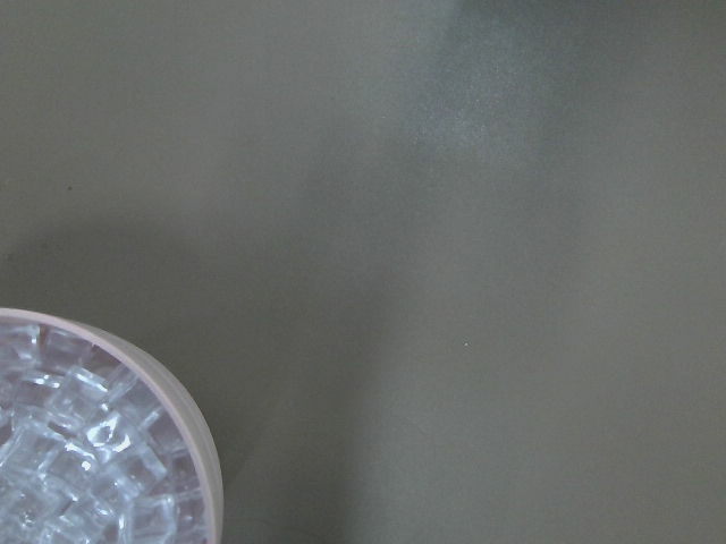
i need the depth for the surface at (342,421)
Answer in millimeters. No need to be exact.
320
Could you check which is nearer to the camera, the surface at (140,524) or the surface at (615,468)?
surface at (140,524)
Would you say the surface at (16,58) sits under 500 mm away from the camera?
yes
